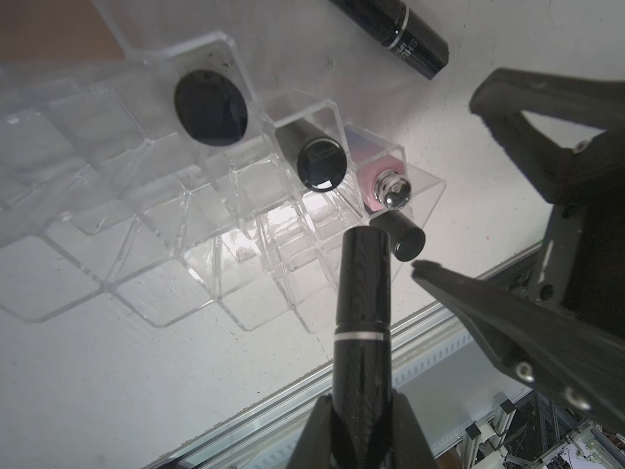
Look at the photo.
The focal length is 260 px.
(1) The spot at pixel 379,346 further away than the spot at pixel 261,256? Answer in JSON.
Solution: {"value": false}
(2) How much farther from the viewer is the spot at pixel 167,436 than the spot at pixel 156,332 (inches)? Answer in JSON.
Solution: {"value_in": 2.2}
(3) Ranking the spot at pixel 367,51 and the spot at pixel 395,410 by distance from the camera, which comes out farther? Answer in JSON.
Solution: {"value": "spot at pixel 367,51"}
